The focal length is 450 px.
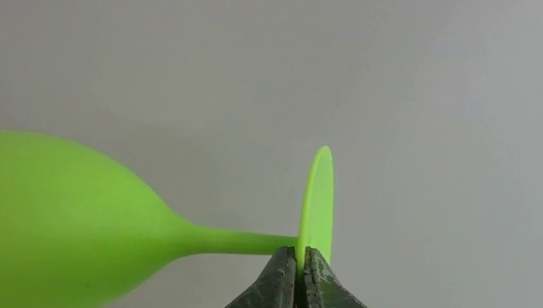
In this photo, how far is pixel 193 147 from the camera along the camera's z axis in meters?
0.320

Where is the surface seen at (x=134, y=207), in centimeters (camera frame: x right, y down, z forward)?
(-5.0, 2.0, 16.8)

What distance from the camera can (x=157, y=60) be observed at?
0.326m

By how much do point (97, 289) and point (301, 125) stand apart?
184 mm

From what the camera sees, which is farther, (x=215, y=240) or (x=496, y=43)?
(x=496, y=43)

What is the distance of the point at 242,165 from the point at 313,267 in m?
0.203

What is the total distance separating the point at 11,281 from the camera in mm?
157

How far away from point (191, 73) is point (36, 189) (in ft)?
0.573

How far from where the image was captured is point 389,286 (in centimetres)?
31.7

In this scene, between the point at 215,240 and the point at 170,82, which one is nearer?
the point at 215,240

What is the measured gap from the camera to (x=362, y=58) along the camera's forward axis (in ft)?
1.005

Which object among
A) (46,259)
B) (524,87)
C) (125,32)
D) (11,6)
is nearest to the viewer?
(46,259)

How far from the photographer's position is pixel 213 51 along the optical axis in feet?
1.049

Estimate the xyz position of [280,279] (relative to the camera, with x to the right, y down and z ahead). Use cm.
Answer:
(0.2, 3.0, 10.6)

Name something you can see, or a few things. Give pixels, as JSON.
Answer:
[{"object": "green wine glass", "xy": [16, 224]}]

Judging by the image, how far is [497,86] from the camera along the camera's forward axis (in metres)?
0.301

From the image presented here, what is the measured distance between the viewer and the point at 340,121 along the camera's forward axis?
0.311 metres

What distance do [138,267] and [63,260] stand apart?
2.5 cm
